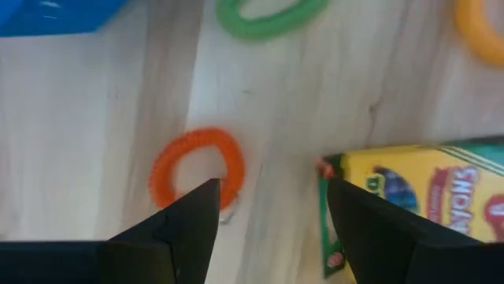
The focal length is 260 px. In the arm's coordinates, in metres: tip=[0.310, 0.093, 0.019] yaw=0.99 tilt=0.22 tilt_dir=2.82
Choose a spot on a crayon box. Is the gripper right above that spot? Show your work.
Crayon box: at (413, 201)
Going straight down, the gripper lands at: (275, 171)
Offset right in the image ≈ 0.071 m
Offset up in the image ≈ -0.014 m
Image right, in the arm's axes = (cos(yaw), sin(yaw)) = (cos(0.99), sin(0.99)) = (0.549, 0.836)
Image up, in the arm's axes = (-sin(yaw), cos(yaw)) = (-0.836, 0.549)
Move = offset right × image right + offset up × image up = 0.071 × (0.549, 0.836) + (-0.014) × (-0.836, 0.549) = (0.051, 0.052) m
Target = tip + move = (0.310, 0.093) + (0.051, 0.052) = (0.361, 0.145) m
Distance to move = √(0.051² + 0.052²) = 0.073 m
Lined up (within 0.02 m)? 0.073 ≥ 0.02, so no
